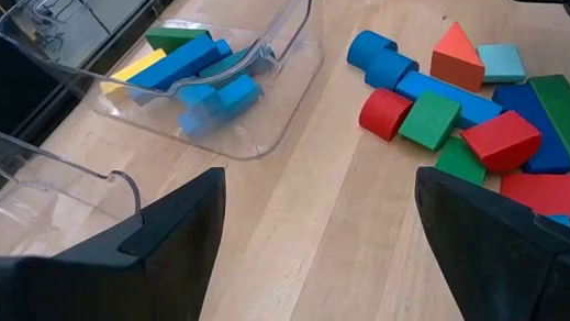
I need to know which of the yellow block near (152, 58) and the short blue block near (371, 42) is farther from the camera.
The yellow block is deeper.
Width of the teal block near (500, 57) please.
Somewhere near 0.027 metres.
